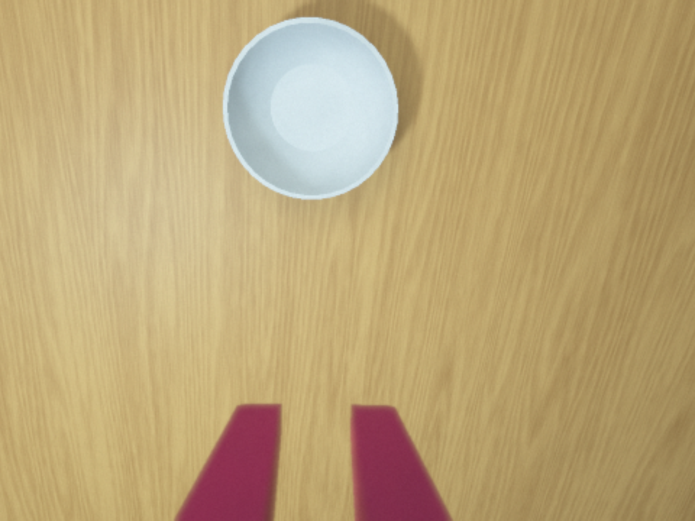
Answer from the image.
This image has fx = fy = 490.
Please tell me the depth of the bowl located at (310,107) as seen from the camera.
364 mm or so.
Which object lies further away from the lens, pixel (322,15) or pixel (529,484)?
Pixel (529,484).
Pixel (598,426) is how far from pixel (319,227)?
344 mm
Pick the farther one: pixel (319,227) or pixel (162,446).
Probably pixel (162,446).
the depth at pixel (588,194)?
402 mm or so.
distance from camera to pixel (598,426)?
That's 495 mm.
